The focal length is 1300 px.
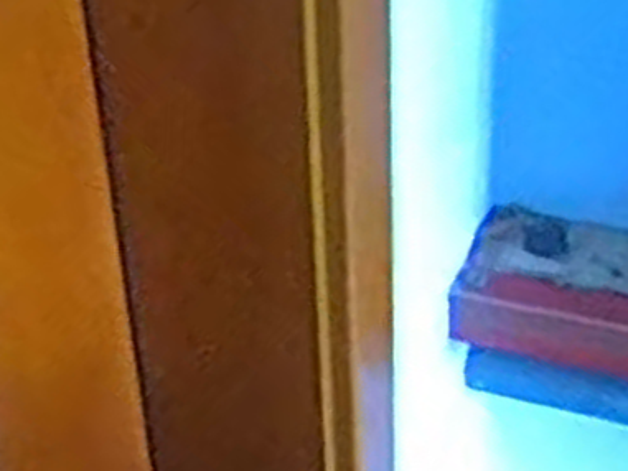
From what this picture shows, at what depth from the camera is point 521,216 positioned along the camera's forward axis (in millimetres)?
875

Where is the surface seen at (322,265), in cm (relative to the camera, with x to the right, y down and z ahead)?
(0.4, 1.4, 57.9)

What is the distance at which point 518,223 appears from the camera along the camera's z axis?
87.0cm

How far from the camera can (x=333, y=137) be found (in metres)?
0.541

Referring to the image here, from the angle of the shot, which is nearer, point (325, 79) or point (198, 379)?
point (325, 79)

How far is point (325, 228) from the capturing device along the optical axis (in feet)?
1.863

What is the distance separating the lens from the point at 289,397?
69.7 centimetres

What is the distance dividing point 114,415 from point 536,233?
0.335 metres

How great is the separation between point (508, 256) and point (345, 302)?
28.0 cm

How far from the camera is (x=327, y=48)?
517 millimetres

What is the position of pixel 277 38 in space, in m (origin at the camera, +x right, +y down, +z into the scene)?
(-0.014, -0.078, 0.519)

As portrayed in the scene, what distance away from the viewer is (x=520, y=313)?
31.94 inches

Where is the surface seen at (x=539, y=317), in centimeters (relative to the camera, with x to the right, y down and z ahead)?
(14.1, 5.1, 80.8)

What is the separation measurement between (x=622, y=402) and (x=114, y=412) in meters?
0.384

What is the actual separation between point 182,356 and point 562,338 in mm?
257

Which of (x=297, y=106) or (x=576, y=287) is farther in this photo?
(x=576, y=287)

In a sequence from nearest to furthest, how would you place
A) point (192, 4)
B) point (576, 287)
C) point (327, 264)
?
point (192, 4)
point (327, 264)
point (576, 287)

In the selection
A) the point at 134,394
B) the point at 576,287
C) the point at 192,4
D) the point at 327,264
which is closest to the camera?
the point at 192,4

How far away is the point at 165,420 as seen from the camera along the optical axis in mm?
731

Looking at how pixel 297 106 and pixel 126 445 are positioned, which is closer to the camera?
pixel 297 106

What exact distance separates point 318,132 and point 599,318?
0.327 m

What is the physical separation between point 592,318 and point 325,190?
0.303 metres

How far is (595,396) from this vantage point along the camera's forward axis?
0.884 m
